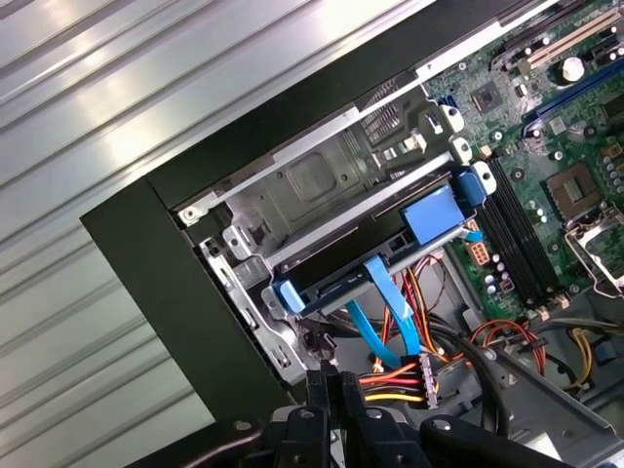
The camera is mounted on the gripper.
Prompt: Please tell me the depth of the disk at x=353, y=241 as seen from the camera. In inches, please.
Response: 7.7 in

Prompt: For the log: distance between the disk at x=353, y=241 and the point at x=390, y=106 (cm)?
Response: 9.8 cm

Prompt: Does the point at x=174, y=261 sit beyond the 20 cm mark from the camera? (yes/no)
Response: no

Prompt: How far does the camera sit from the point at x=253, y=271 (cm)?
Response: 19.3 cm

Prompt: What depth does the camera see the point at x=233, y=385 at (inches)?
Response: 7.1 in

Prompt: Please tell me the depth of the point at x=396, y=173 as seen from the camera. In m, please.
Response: 0.306 m

